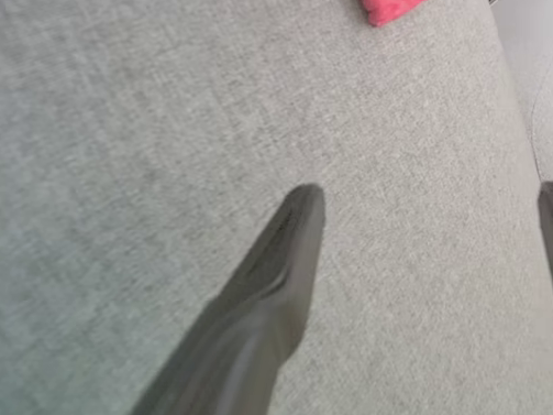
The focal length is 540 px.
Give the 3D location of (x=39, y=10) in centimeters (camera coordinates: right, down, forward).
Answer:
(-4.3, -3.7, 11.1)

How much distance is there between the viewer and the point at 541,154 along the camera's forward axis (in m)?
0.577

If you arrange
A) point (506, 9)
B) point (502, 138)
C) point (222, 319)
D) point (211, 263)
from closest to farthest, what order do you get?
point (222, 319) < point (211, 263) < point (502, 138) < point (506, 9)

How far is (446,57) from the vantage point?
9.58 inches

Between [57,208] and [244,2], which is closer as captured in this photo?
[57,208]

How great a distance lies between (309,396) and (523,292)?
7.15 inches

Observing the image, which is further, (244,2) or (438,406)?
(438,406)

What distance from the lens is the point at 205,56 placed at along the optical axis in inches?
5.37

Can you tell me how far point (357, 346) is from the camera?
0.167 metres

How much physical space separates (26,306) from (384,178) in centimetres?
11.3

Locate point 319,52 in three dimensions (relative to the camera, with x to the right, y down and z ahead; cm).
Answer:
(1.3, -4.8, 16.7)

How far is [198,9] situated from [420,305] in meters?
0.125

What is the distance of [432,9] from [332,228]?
133mm

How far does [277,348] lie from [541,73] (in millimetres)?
724

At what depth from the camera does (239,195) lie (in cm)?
14.1

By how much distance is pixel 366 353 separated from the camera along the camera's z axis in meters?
0.170

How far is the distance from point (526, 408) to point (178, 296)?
21.4 centimetres

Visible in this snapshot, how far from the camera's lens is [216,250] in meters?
0.135

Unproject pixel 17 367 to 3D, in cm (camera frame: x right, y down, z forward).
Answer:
(-4.2, 2.7, 10.7)

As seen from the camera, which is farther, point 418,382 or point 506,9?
point 506,9

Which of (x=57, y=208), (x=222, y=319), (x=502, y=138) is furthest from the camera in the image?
(x=502, y=138)

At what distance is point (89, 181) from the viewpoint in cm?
11.6

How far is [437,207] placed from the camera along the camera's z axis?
21.2 centimetres
